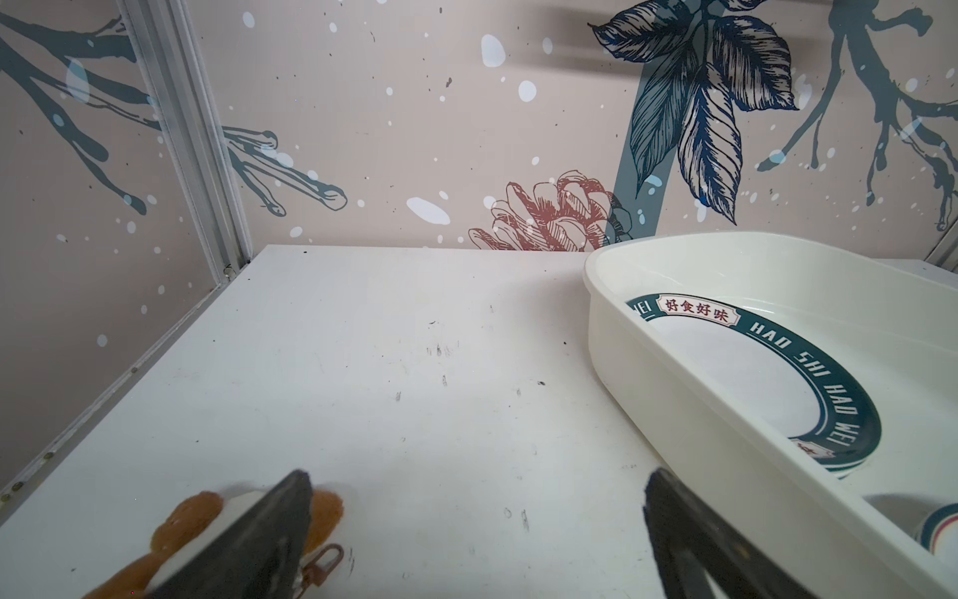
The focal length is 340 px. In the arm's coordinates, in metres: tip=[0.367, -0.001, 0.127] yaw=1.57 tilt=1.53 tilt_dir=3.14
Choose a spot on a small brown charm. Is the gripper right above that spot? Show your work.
Small brown charm: pixel (178, 520)
Spot straight below the gripper: below the image
Error right in the image ~ -0.132 m
Error up in the image ~ 0.033 m
Image right, in the arm's axes = (cos(yaw), sin(yaw)) = (cos(1.57), sin(1.57)) = (0.001, 1.000)
Image up, in the arm's axes = (-sin(yaw), cos(yaw)) = (-1.000, 0.001)
Move = error right * image right + error up * image up = -0.132 * (0.001, 1.000) + 0.033 * (-1.000, 0.001) = (-0.033, -0.132) m
Goal = tip + move = (0.367, -0.001) + (-0.033, -0.132) = (0.334, -0.133) m
Distance to move = sqrt((-0.033)**2 + (-0.132)**2) = 0.136 m
Lined up (within 0.02 m)? 0.136 >= 0.02, so no
